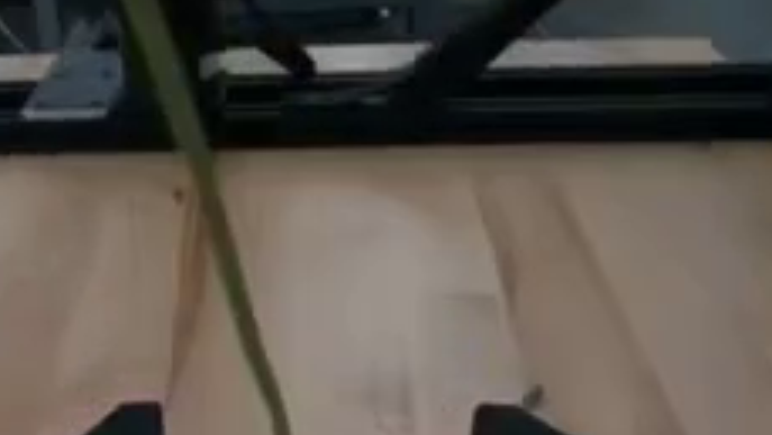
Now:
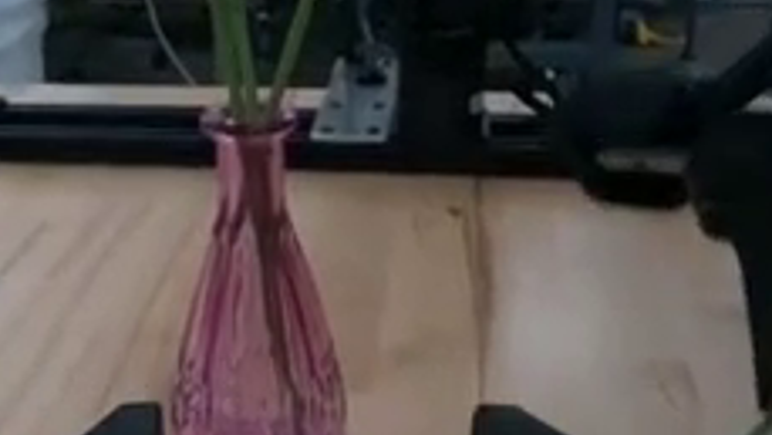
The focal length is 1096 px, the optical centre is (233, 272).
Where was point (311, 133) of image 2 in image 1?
[23, 110]
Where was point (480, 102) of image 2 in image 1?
[215, 64]
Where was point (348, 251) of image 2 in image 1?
[45, 254]
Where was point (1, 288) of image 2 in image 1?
out of view
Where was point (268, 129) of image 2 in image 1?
out of view
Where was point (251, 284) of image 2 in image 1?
out of view
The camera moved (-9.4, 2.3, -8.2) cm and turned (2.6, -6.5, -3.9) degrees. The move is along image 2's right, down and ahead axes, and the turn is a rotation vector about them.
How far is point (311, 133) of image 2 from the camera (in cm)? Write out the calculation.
Match in image 1: (23, 110)
Lens distortion: small
Corrected for the turn = (23, 110) rotated by (-2.6, 6.5, 3.9) degrees = (160, 153)
Parallax in x = 160 - 311 = -151 px
Pixels from centre = 160 - 233 = -73 px
Depth = (focal length * move right - pixels from centre * move ahead) / parallax = (1096 * (-9.4) - (-73) * (-8.2)) / (-151) = (-10302.4 - 598.6) / (-151) = -10901 / (-151) = 72.2 cm
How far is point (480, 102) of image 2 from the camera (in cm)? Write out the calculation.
Match in image 1: (215, 64)
Lens distortion: small
Corrected for the turn = (215, 64) rotated by (-2.6, 6.5, 3.9) degrees = (352, 118)
Parallax in x = 352 - 480 = -128 px
Pixels from centre = 352 - 233 = 119 px
Depth = (focal length * move right - pixels from centre * move ahead) / parallax = (1096 * (-9.4) - 119 * (-8.2)) / (-128) = (-10302.4 - (-975.8)) / (-128) = -9326.6 / (-128) = 72.9 cm
